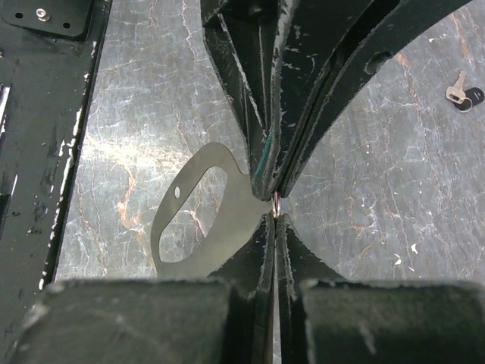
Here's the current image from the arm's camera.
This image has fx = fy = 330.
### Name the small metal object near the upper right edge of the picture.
a key

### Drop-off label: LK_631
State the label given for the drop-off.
LK_631

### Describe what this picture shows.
Two black grippers meet tip to tip at a small thin item above a grey, veined surface, with a flat metal piece with a cutout behind them, a key at the upper right and a dark metal rail on the left.

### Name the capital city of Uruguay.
Montevideo

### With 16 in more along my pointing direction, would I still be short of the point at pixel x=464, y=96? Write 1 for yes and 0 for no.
0

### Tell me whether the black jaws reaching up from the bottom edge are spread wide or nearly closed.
nearly closed

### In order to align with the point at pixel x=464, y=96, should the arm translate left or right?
right

